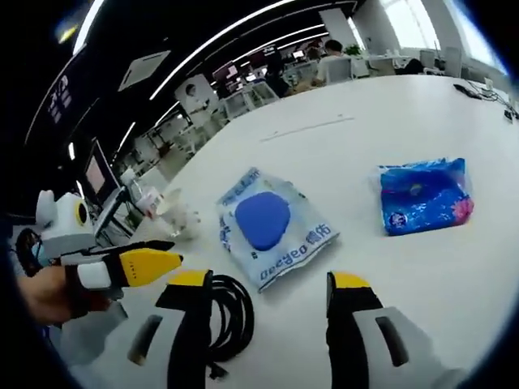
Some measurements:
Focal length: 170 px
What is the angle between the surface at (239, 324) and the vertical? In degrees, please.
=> 83
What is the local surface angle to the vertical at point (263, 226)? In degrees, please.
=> 88
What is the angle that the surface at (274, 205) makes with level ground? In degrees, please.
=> 2
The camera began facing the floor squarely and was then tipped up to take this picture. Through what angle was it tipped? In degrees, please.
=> 57
